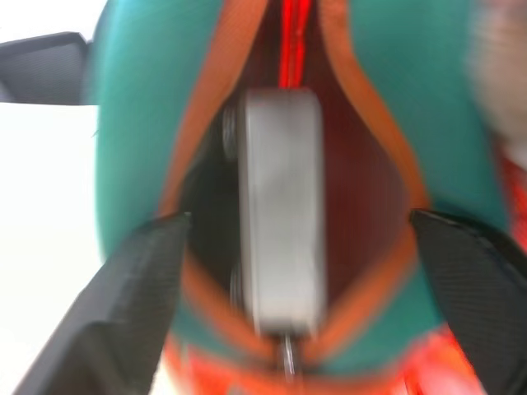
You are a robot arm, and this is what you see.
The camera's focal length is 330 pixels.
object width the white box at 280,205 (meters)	0.025
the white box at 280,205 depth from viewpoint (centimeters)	9.5
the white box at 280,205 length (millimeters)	77
